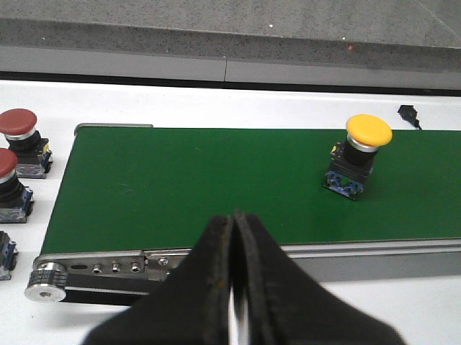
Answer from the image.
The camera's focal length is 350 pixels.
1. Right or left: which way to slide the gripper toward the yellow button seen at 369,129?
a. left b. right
b.
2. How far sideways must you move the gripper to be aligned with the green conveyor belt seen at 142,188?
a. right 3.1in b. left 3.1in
b.
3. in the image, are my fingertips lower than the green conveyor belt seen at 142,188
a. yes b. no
a.
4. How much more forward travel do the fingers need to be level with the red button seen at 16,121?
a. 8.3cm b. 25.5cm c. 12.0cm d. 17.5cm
b.
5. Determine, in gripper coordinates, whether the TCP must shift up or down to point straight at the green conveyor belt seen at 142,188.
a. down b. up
a.
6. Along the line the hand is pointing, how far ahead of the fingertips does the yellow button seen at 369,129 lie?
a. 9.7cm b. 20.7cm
b.
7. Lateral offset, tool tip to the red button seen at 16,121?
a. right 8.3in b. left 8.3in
b.
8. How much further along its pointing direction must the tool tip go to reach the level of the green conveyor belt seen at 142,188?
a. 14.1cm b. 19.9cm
b.
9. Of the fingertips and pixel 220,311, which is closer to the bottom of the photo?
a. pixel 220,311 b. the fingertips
a.
